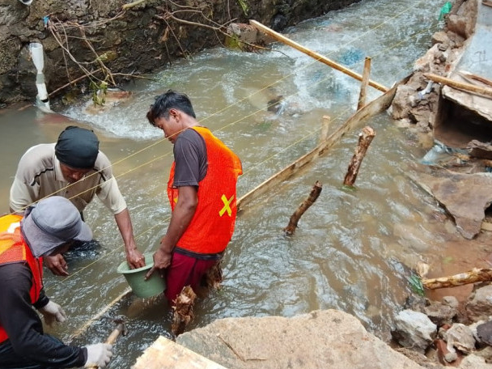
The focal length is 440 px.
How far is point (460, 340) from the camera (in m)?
3.350
